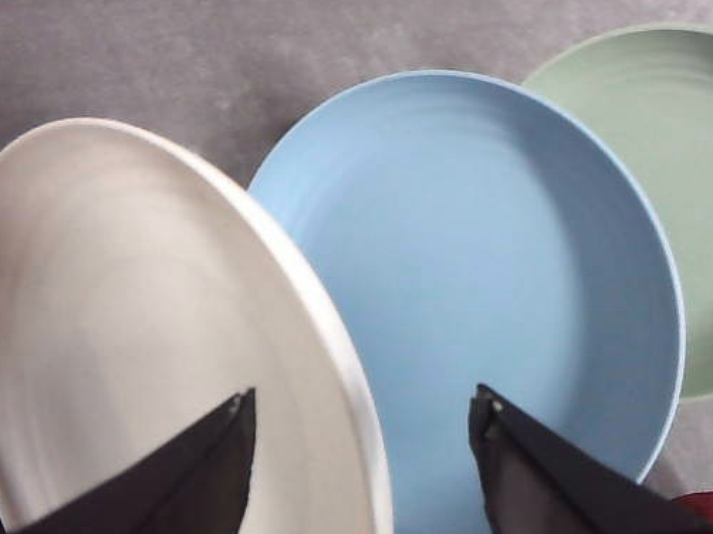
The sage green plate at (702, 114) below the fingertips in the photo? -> no
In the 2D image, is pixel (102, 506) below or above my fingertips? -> below
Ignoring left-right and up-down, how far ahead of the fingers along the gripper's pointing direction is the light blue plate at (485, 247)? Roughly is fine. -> 14cm
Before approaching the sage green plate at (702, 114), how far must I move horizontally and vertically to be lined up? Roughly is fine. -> right by 18cm, then up by 3cm
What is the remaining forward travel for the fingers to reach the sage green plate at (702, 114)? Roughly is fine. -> 23cm
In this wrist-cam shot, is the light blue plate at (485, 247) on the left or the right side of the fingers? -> right
